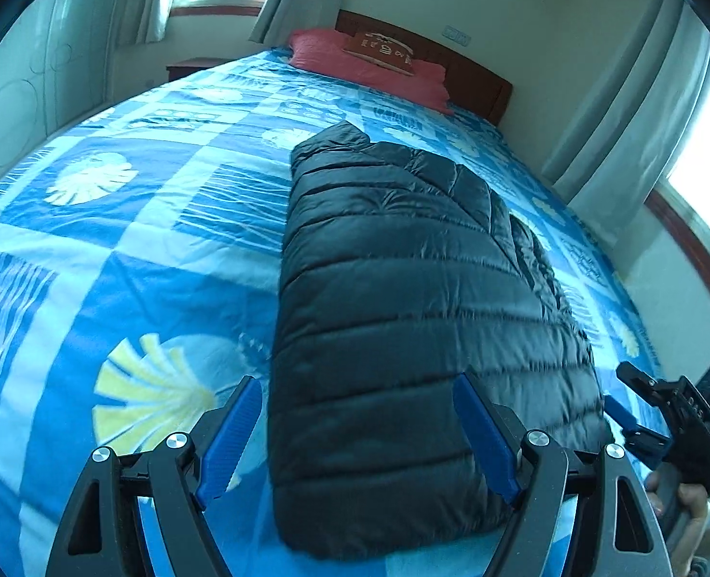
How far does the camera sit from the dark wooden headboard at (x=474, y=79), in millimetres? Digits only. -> 1390
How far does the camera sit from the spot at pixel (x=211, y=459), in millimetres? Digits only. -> 64
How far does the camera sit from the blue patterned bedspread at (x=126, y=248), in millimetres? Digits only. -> 208
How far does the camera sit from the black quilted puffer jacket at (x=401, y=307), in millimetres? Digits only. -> 159
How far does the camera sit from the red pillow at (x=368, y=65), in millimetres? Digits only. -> 1103
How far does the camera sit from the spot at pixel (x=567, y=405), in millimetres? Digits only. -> 132
